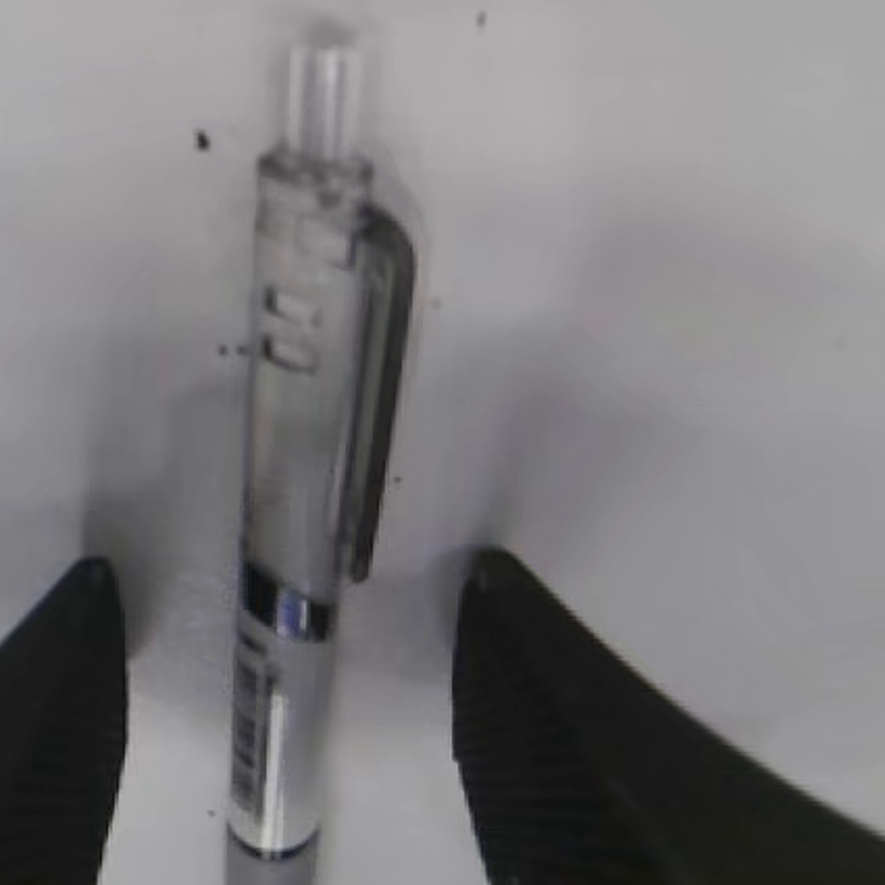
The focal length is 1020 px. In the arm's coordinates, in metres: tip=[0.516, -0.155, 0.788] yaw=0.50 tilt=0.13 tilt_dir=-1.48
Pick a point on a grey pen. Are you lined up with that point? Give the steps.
Grey pen: at (334, 280)
Spot straight below the gripper: (283, 585)
Gap right in the picture ≈ 0.005 m
Gap up in the picture ≈ 0.043 m
Picture right, in the arm's axes = (cos(yaw), sin(yaw)) = (cos(0.50), sin(0.50)) = (0.878, 0.479)
Picture up, in the arm's axes = (-sin(yaw), cos(yaw)) = (-0.479, 0.878)
Move = gap right × picture right + gap up × picture up = 0.005 × (0.878, 0.479) + 0.043 × (-0.479, 0.878) = (-0.016, 0.040) m
Target = tip + move = (0.516, -0.155) + (-0.016, 0.040) = (0.500, -0.115) m
Distance to move = √((-0.016)² + 0.040²) = 0.043 m
Lined up (within 0.02 m)? 0.043 ≥ 0.02, so no
